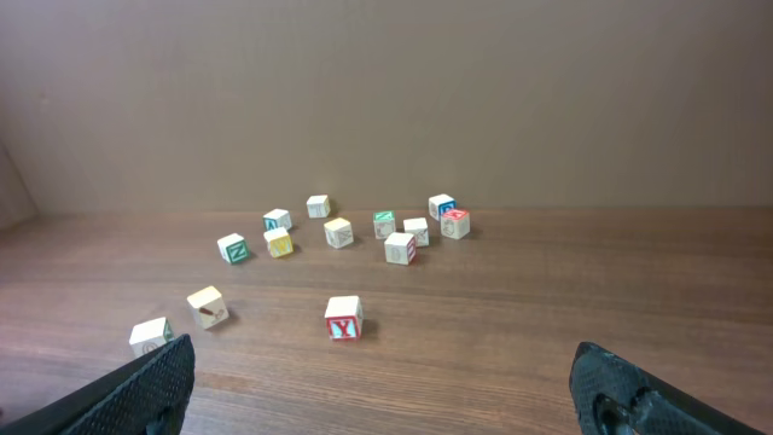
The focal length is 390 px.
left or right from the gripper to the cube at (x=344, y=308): Left.
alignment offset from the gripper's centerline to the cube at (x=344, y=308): Left by 3.9 cm / down by 16.9 cm.
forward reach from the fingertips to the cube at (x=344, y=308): 23.8 cm.
